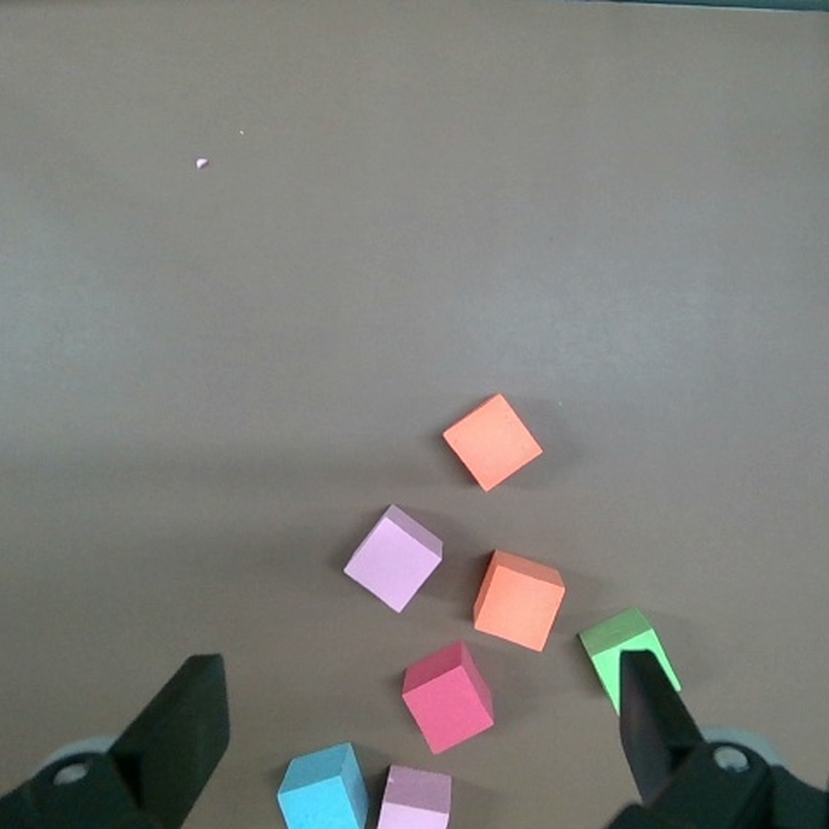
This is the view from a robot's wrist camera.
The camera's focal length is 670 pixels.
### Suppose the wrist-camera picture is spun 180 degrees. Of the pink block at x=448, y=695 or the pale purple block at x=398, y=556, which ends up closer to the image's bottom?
the pale purple block

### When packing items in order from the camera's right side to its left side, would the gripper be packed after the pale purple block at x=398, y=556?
no

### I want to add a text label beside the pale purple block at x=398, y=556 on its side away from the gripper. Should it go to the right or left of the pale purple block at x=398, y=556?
left

